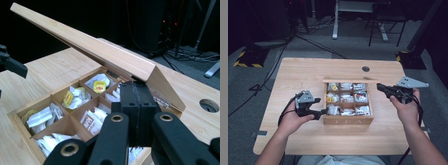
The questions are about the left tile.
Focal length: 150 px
What distance separates the spot at pixel (160, 10) from the camera? (in cm) Roughly is fine.
156
What distance separates the spot at pixel (192, 27) from the camera? (in cm) Roughly is fine.
208
What distance separates the spot at pixel (15, 74) from the camera? (in cm) Roughly is fine.
50
What distance separates the spot at pixel (105, 144) from the camera? (in cm) Roughly is fine.
5
